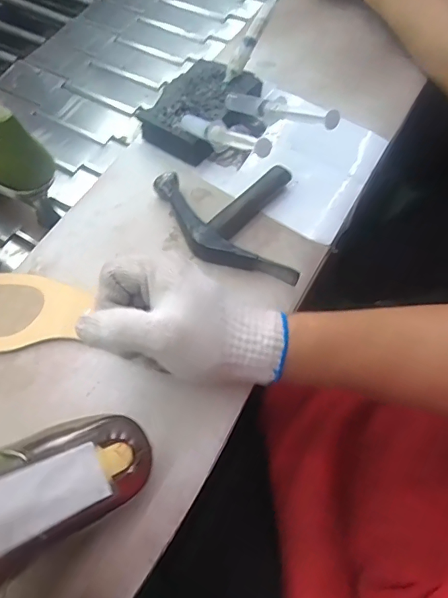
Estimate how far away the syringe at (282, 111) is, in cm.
41.8
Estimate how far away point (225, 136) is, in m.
0.404
